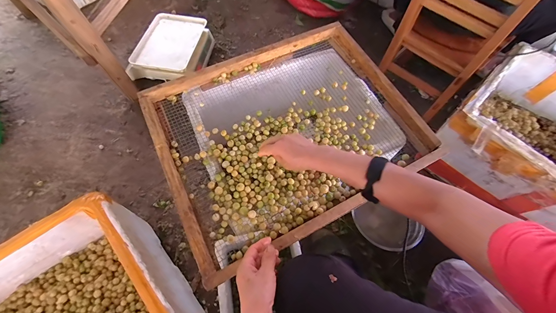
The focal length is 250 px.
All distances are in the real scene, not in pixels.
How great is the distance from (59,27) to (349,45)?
85.0 centimetres

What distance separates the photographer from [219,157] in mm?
562

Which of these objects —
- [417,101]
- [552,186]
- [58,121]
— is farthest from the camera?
[417,101]

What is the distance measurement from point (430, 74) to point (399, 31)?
348 millimetres

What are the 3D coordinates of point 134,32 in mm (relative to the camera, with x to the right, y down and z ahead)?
(-680, -586, 1184)

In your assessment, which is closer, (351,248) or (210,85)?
(210,85)

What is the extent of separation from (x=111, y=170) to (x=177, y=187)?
0.51m

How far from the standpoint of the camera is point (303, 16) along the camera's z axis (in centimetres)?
128.0

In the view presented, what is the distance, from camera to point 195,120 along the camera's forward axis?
0.61 metres

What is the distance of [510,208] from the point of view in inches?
29.14

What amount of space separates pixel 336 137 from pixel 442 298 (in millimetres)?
437

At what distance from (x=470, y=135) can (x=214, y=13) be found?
1.21 m

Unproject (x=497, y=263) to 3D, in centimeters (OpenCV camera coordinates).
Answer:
(22.1, 10.7, 25.1)

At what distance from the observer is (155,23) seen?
3.471ft

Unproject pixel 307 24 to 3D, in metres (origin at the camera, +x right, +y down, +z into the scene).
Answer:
(0.150, -0.680, 1.288)

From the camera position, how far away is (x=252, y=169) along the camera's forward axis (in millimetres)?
550

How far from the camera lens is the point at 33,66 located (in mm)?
1043

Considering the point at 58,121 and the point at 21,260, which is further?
the point at 58,121

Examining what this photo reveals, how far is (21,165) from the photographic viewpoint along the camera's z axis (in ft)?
2.76

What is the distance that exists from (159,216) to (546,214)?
43.82 inches

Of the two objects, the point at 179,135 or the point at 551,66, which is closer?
the point at 179,135

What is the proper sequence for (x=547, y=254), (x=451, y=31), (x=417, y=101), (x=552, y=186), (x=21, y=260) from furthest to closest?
(x=417, y=101) → (x=451, y=31) → (x=552, y=186) → (x=21, y=260) → (x=547, y=254)

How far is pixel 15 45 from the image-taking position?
1.07m
